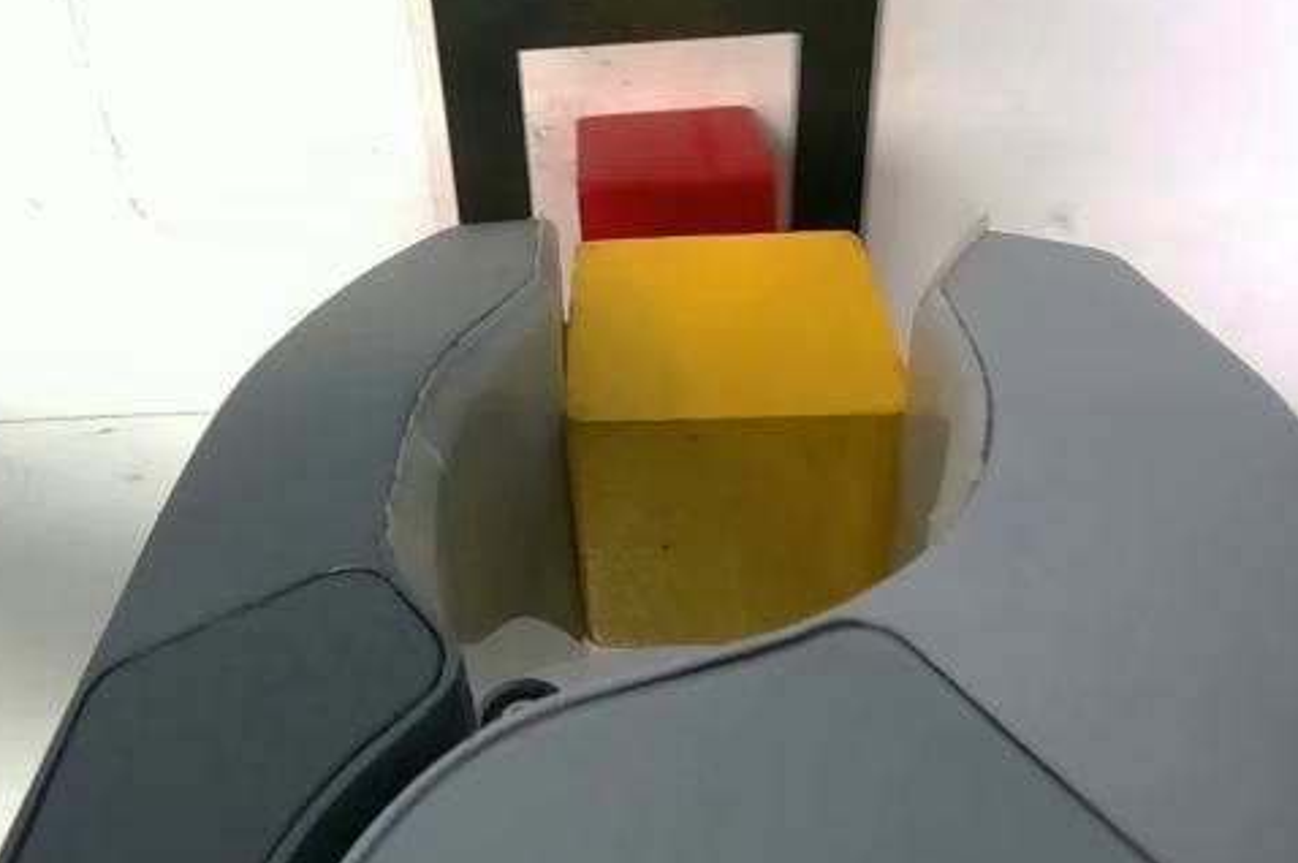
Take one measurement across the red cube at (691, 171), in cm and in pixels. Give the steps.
Physical size ≈ 4.0 cm
Endpoints: (576, 177), (777, 168)
Size in pixels = √((777 - 576)² + (177 - 168)²) = 201 px
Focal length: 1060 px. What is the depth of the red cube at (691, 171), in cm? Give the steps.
Depth = focal length · physical size / size in pixels = 1060 · 4.0 / 201 = 21.1 cm
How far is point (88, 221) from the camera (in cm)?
25.7
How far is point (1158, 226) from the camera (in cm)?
25.7
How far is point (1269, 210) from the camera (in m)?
0.254
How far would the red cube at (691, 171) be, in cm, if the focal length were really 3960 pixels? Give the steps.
Depth = focal length · physical size / size in pixels = 3960 · 4.0 / 201 = 78.8 cm
